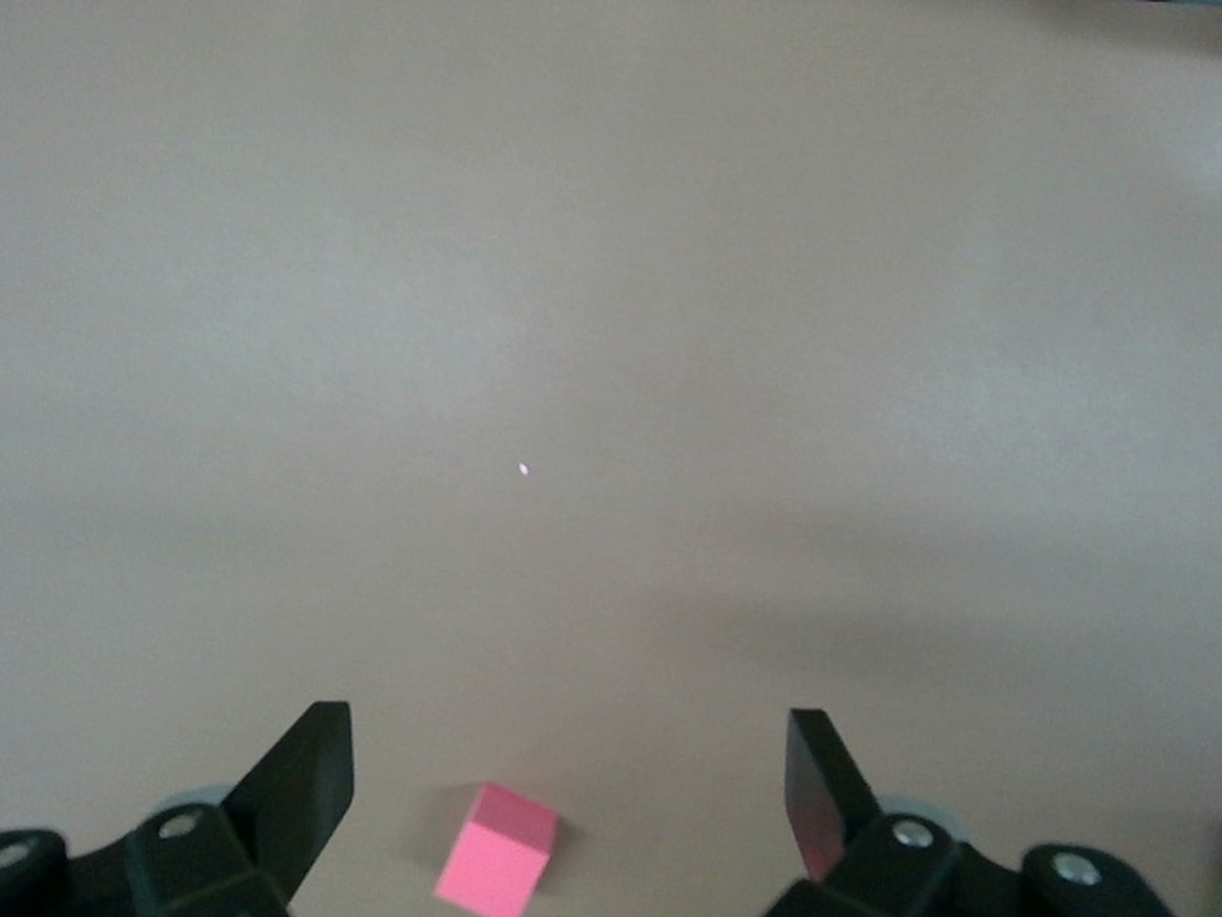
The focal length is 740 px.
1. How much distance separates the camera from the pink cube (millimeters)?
~512 millimetres.
